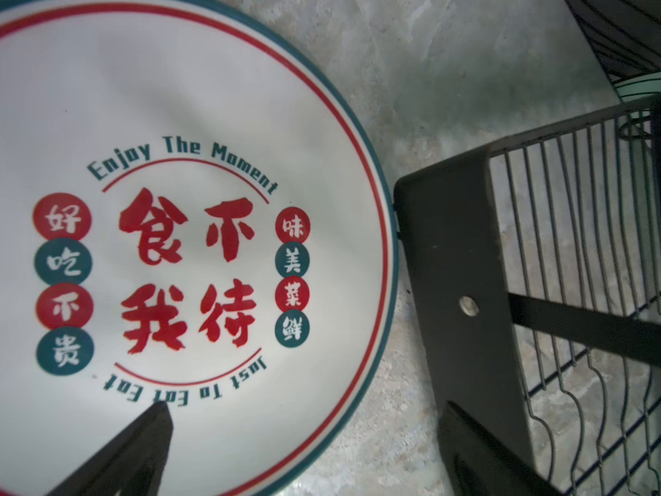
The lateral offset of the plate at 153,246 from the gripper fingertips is 64 mm left.
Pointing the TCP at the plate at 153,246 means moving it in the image up.
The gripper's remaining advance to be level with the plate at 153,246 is 49 mm.
